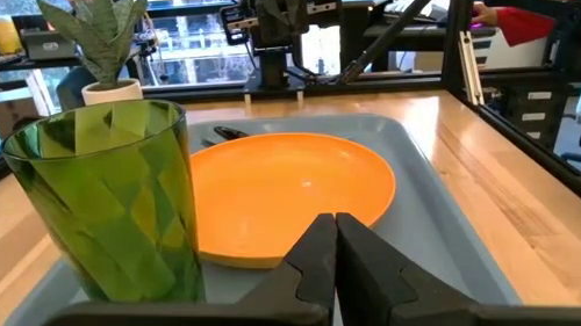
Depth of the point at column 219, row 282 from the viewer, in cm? 32 cm
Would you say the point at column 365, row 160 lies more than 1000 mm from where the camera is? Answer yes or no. no
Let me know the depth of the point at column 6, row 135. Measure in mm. 2494 mm
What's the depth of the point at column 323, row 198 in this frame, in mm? 409 mm
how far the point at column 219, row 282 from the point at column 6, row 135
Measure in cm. 285 cm
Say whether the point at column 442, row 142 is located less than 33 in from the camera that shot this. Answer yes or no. yes
